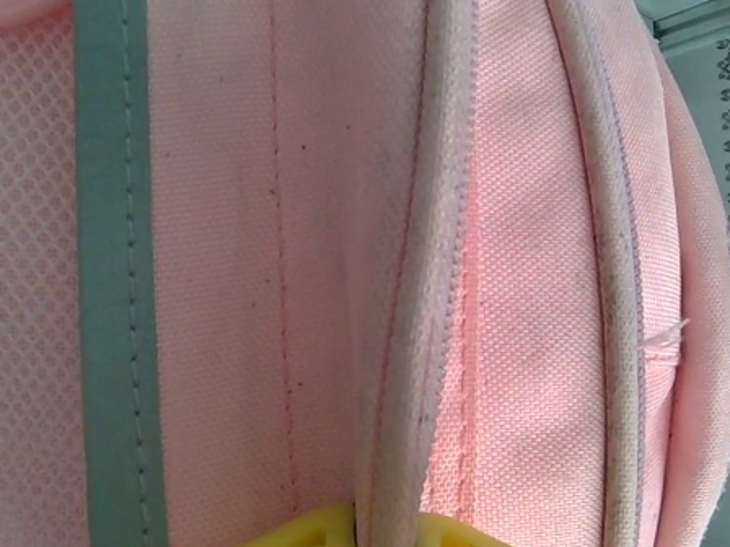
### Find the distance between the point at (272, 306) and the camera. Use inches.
The camera is 4.0 in from the point at (272, 306).

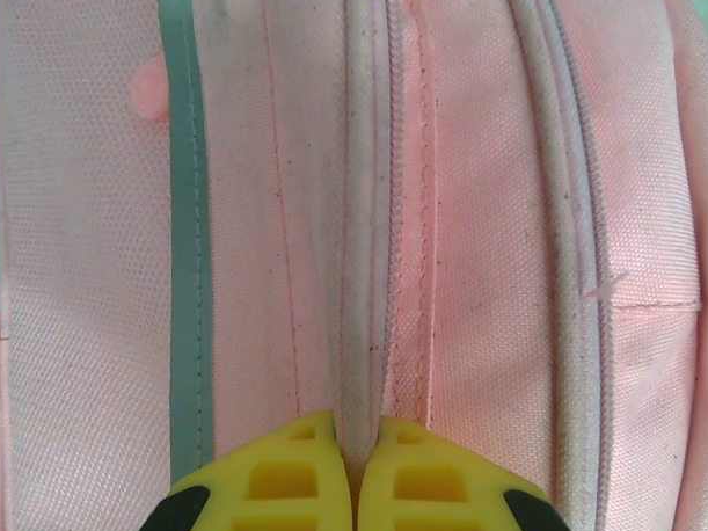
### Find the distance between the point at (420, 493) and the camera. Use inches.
The camera is 2.9 in from the point at (420, 493).

